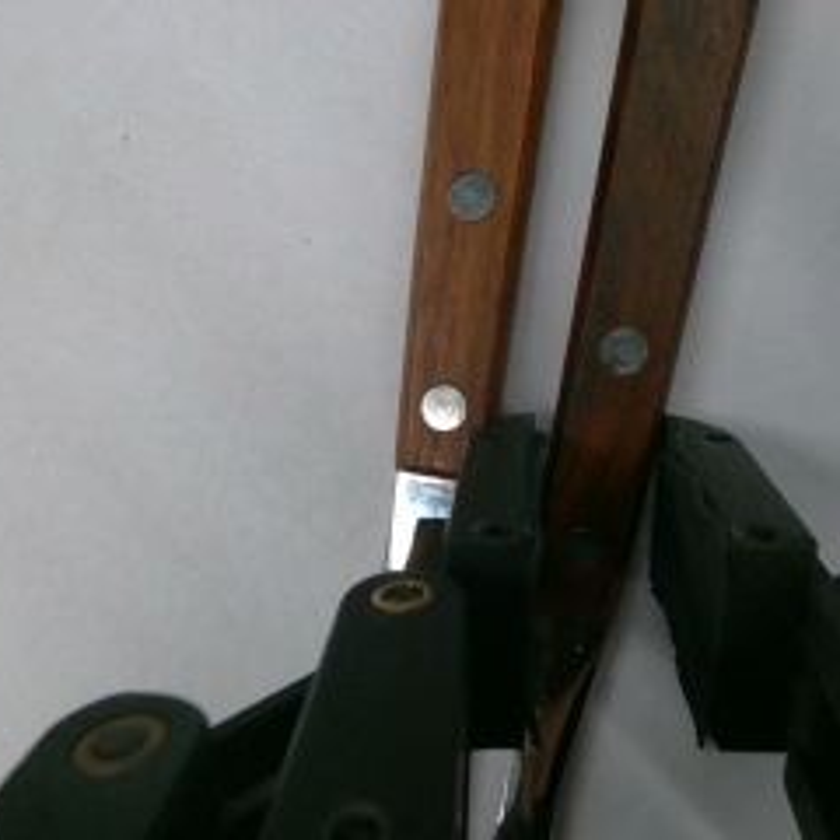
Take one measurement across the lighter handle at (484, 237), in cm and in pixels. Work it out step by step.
True size ≈ 1.4 cm
Opposite edges: (418, 230), (522, 242)
Size in pixels = √((522 - 418)² + (242 - 230)²) = 105 px
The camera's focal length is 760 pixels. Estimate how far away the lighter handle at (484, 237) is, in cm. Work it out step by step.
Depth = focal length · true size / size in pixels = 760 · 1.4 / 105 = 10.1 cm
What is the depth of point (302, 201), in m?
0.106
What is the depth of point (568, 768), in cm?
11.2
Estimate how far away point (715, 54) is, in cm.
7.8
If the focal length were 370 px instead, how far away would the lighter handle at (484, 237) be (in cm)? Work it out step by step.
Depth = focal length · true size / size in pixels = 370 · 1.4 / 105 = 4.9 cm
